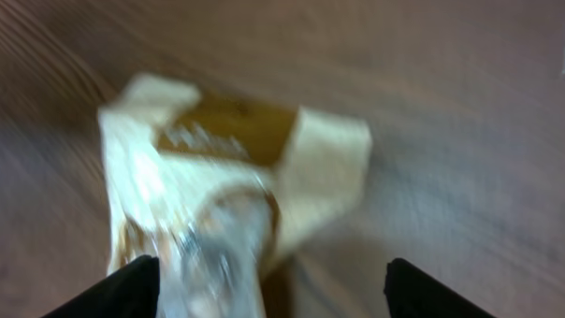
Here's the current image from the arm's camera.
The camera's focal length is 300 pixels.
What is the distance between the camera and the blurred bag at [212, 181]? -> 15.6 cm.
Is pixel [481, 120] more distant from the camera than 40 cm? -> No.
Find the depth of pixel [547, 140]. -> 16.7 cm.
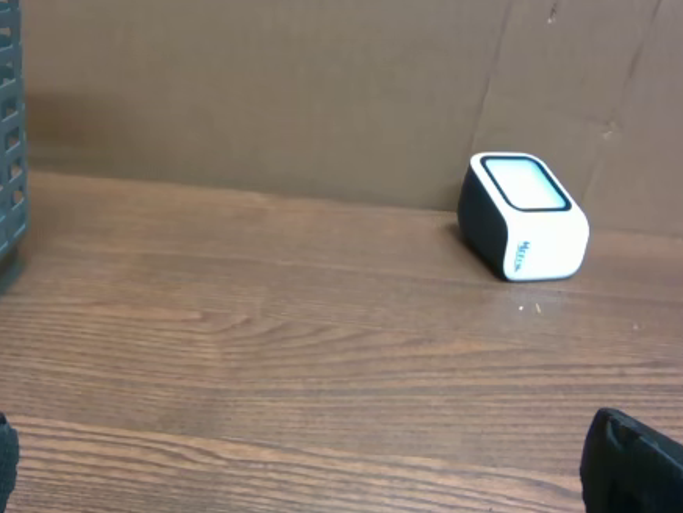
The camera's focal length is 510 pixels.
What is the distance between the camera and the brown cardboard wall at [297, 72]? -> 56.8 cm.
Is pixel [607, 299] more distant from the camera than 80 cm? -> No.
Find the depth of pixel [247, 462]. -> 28.5 cm.
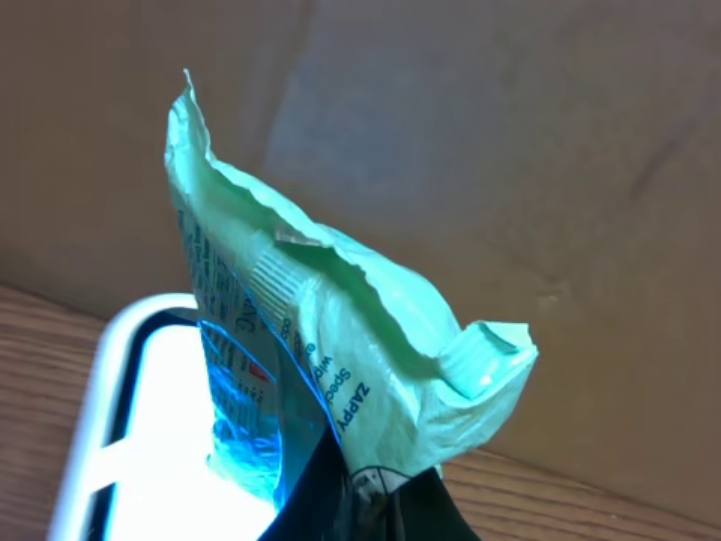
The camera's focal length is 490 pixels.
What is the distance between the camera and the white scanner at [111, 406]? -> 15.1 cm.
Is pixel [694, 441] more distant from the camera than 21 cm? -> Yes.
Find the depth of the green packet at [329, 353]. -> 8.2 cm.
